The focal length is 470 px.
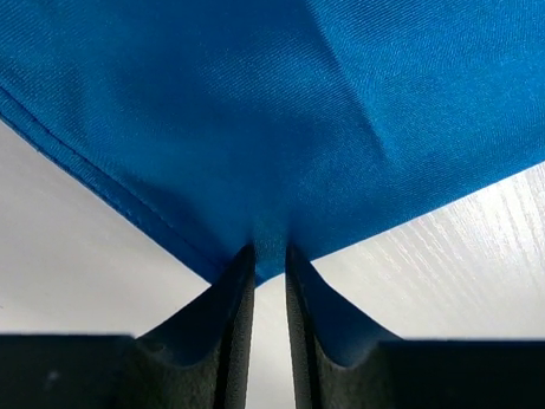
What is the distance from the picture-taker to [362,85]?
0.372 feet

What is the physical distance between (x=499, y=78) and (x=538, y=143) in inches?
1.09

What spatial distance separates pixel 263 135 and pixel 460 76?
52 mm

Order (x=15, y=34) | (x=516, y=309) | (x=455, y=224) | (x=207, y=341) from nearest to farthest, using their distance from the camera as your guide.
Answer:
(x=207, y=341)
(x=15, y=34)
(x=455, y=224)
(x=516, y=309)

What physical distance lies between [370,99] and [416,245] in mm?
62

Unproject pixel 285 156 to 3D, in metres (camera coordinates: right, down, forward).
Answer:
(0.004, -0.013, 0.127)

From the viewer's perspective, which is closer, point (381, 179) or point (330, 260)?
point (381, 179)

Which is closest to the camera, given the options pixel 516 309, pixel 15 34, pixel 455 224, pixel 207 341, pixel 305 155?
pixel 207 341

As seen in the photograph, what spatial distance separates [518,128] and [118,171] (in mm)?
110

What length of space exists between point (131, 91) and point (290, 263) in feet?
0.202

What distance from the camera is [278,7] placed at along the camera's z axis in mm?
100

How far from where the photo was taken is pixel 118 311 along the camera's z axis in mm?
171

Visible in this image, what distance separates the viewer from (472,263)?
0.164 m

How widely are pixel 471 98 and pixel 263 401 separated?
0.176 m

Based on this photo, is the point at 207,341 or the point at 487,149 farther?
the point at 487,149

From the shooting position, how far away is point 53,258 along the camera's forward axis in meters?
0.150

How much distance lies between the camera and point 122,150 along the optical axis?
4.83 inches

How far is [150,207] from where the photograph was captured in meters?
0.137

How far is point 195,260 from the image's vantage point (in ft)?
0.499

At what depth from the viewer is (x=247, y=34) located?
0.103 m

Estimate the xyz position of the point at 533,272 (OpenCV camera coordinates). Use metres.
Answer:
(0.097, 0.025, 0.170)

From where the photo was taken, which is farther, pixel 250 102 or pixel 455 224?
pixel 455 224

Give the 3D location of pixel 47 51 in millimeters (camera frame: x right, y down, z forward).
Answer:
(-50, -34, 103)
